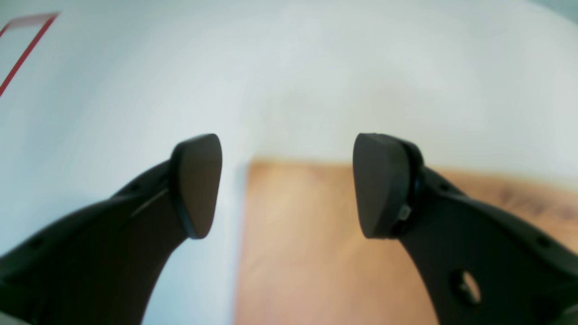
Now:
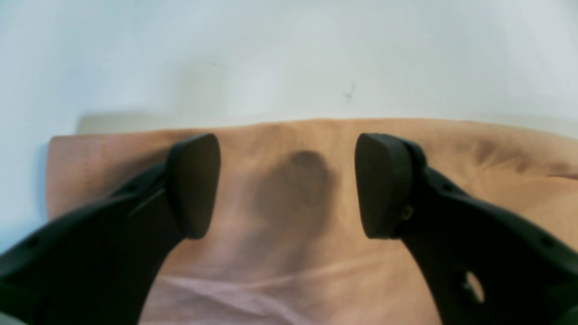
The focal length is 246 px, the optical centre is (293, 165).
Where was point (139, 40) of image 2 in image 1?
[267, 126]
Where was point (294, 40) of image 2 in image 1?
[355, 127]
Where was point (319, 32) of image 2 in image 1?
[371, 122]
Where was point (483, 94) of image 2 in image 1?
[494, 164]
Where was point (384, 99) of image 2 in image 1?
hidden
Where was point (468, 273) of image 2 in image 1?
on the gripper
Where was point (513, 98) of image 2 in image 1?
[520, 167]
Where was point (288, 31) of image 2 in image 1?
[352, 122]
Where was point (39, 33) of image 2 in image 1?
[218, 121]
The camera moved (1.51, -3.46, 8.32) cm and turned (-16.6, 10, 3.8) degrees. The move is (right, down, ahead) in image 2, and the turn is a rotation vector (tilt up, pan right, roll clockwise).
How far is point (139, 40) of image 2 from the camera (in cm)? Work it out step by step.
Match in image 1: (267, 126)
Lens distortion: small
Without the rotation = (267, 126) rotated by (16.6, -10, -3.8) degrees = (212, 48)
Disparity in x = 212 − 139 = 73 px
Pixels from centre = 212 − 293 = -81 px
Depth = (focal length × move right − pixels from centre × move ahead) / disparity = (246 × 1.51 − (-81) × 8.32) / 73 = (371.46 − (-673.92)) / 73 = 1045.38 / 73 = 14.3 cm
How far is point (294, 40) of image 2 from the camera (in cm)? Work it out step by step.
Match in image 1: (355, 127)
Lens distortion: small
Without the rotation = (355, 127) rotated by (16.6, -10, -3.8) degrees = (309, 47)
Disparity in x = 309 − 294 = 15 px
Pixels from centre = 309 − 293 = 16 px
Depth = (focal length × move right − pixels from centre × move ahead) / disparity = (246 × 1.51 − 16 × 8.32) / 15 = (371.46 − 133.12) / 15 = 238.34 / 15 = 15.9 cm
